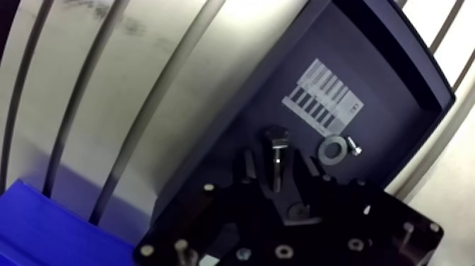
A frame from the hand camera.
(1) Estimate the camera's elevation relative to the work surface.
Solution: 16.5 cm
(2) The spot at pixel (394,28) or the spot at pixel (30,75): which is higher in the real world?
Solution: the spot at pixel (394,28)
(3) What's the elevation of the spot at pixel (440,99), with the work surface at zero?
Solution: 2.8 cm
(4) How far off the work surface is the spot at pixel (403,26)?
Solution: 2.8 cm
